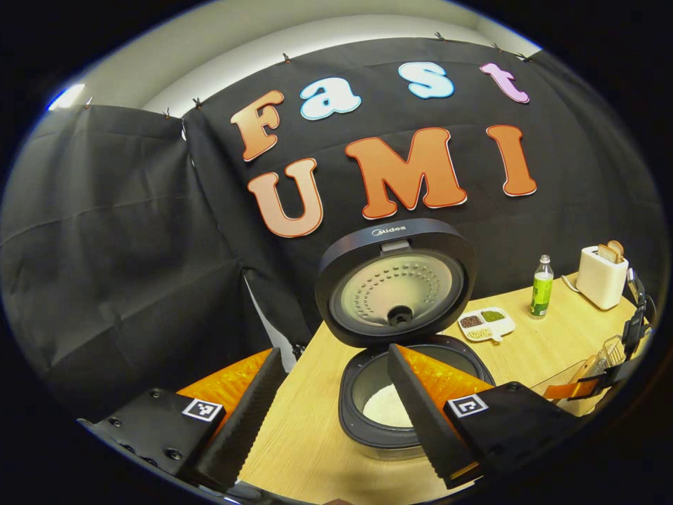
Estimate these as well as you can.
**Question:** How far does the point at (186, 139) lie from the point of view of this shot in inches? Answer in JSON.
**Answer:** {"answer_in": 33.3}

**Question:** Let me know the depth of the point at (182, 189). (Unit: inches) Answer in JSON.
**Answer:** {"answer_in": 30.6}

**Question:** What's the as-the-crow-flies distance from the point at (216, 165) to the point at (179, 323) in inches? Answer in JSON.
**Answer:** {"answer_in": 31.3}

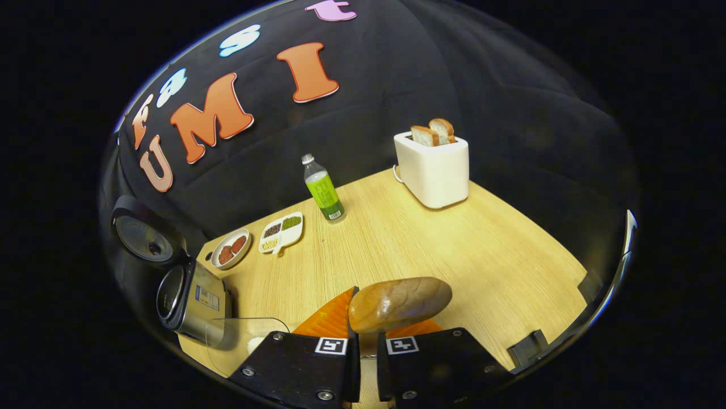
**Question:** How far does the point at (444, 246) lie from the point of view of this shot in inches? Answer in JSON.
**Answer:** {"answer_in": 12.5}

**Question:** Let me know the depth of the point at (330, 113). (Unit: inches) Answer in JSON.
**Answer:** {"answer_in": 21.9}

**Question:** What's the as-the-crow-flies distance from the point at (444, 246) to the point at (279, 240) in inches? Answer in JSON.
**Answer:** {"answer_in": 16.8}

